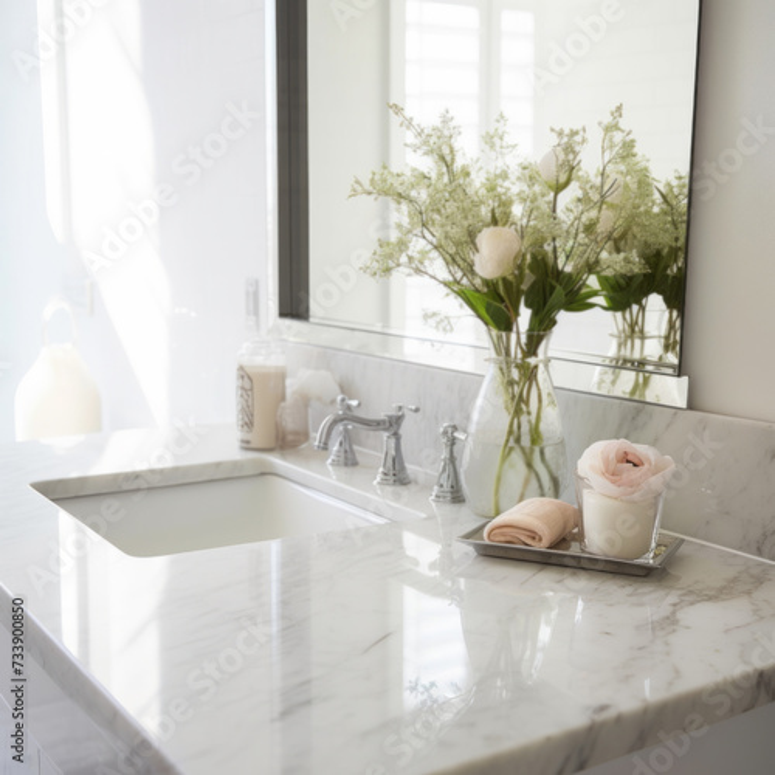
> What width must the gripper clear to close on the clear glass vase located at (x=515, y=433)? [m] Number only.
0.11
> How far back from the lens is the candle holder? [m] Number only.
1.63
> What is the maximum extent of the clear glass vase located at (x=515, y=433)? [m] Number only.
0.21
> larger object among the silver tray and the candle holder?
silver tray
